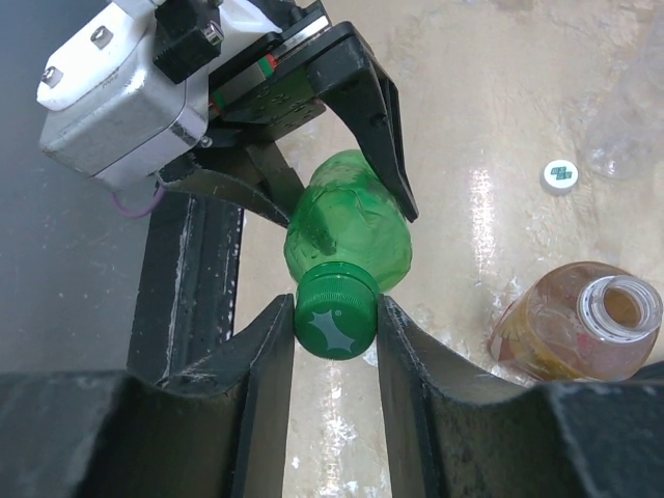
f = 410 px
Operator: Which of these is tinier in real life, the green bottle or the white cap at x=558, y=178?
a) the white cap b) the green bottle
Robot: a) the white cap
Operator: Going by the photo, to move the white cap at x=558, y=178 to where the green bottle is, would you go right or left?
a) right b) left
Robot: b) left
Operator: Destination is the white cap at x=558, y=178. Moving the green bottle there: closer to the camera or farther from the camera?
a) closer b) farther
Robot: b) farther
